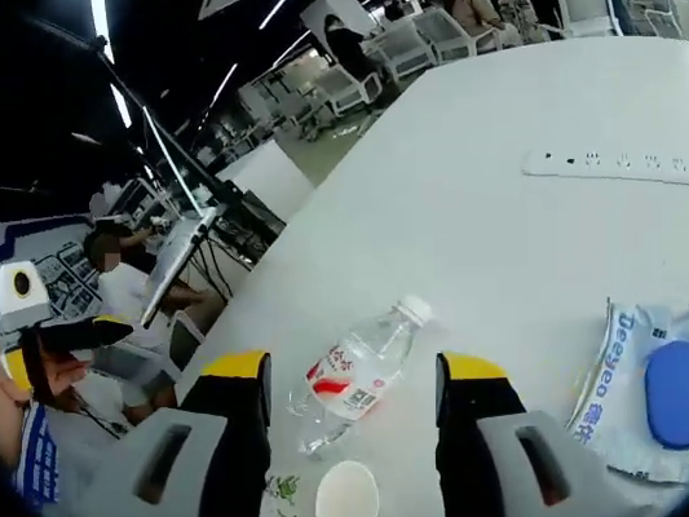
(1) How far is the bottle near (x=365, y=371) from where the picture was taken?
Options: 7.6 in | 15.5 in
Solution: 7.6 in
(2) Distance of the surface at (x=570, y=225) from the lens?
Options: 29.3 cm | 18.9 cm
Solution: 18.9 cm
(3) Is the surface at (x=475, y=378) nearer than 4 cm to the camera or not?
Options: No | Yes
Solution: No
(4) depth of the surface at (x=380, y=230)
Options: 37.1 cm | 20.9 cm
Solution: 37.1 cm
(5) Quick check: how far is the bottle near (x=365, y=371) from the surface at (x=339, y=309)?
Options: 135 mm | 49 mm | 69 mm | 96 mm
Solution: 135 mm
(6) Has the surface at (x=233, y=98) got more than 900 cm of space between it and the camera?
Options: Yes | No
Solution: No
